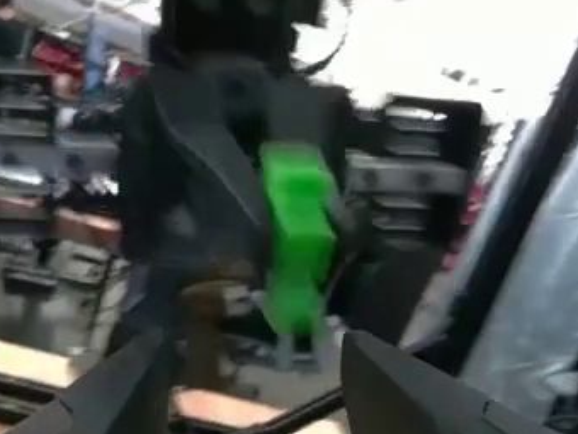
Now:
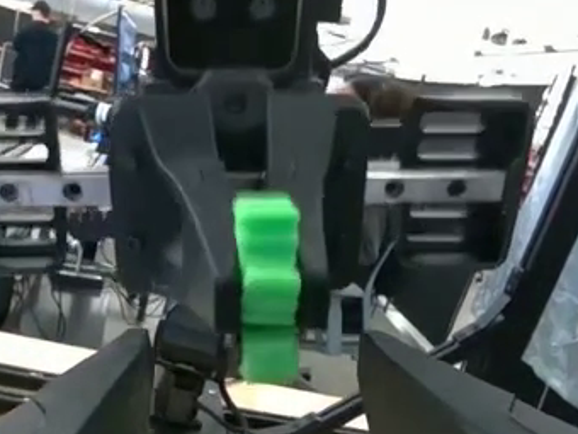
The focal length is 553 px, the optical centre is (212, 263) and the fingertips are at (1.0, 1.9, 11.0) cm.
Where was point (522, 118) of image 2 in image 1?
[476, 122]
